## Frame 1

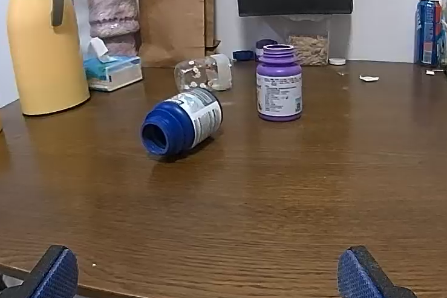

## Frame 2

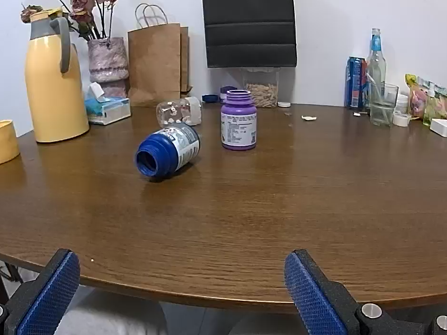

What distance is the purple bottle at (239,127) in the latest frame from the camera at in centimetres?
The purple bottle at (239,127) in the latest frame lies at roughly 48.3cm from the camera.
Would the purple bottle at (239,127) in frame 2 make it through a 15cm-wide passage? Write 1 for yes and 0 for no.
1
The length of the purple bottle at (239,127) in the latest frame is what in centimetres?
Physically, the purple bottle at (239,127) in the latest frame is about 10.5cm in length.
